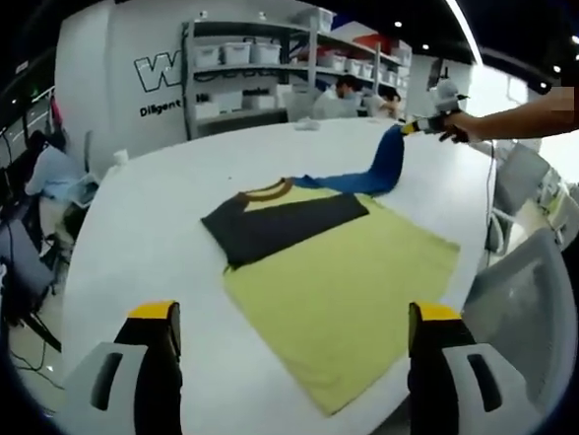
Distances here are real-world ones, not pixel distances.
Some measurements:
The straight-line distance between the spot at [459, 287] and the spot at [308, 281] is twenty-six centimetres.
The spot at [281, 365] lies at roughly nineteen centimetres from the camera.
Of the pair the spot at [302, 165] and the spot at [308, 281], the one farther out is the spot at [302, 165].
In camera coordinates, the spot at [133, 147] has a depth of one hundred eighty-eight centimetres.
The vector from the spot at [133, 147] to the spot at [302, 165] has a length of two hundred thirty-eight centimetres.
